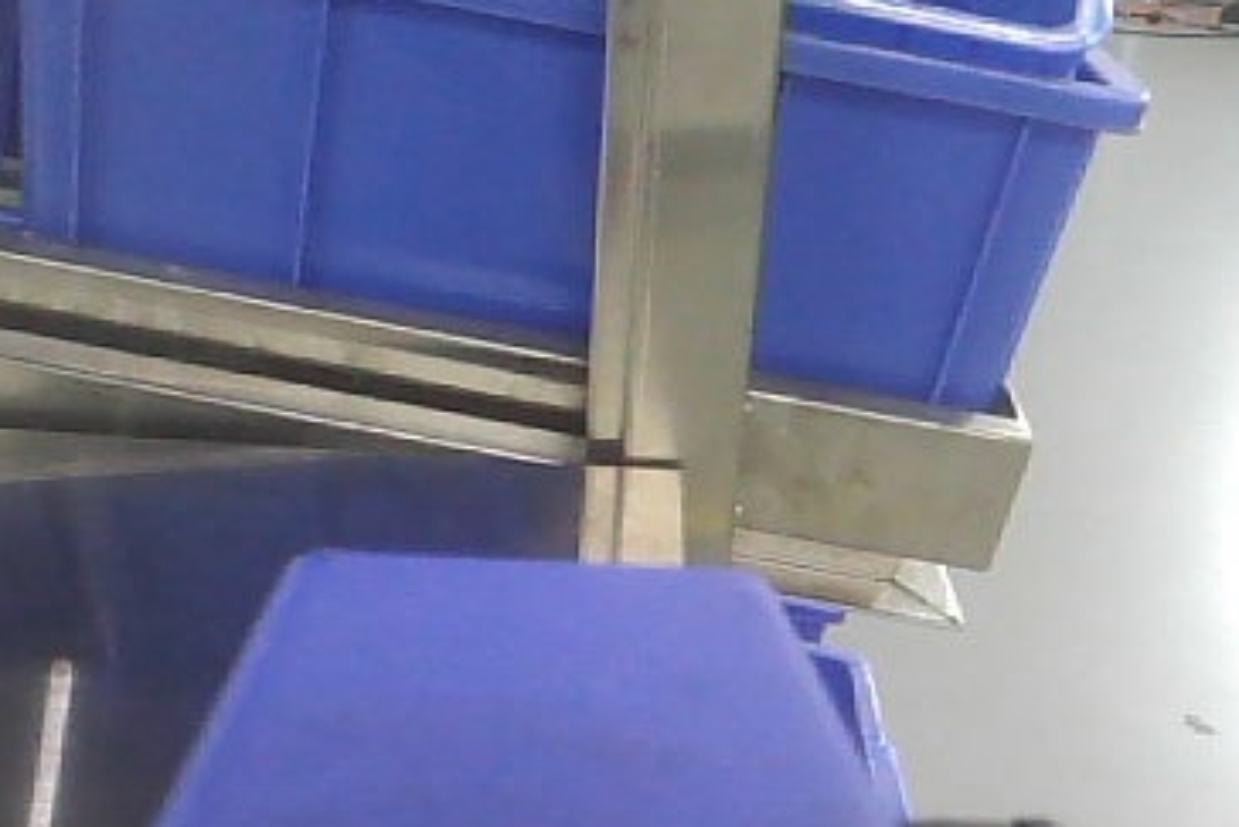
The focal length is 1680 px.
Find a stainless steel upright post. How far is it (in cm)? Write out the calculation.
Location: (689, 131)
Opposite edges: (604, 136), (770, 145)
Span in pixels = √((770 − 604)² + (145 − 136)²) = 166 px
Actual span ≈ 6.4 cm
Distance = focal length × actual span ÷ span in pixels = 1680 × 6.4 ÷ 166 = 64.8 cm
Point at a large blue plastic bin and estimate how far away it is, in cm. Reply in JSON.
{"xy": [447, 93], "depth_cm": 70.8}
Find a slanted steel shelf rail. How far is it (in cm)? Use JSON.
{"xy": [107, 321], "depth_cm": 73.4}
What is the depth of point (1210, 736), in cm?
174.1
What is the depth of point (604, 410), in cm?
69.4
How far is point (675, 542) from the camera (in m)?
0.633
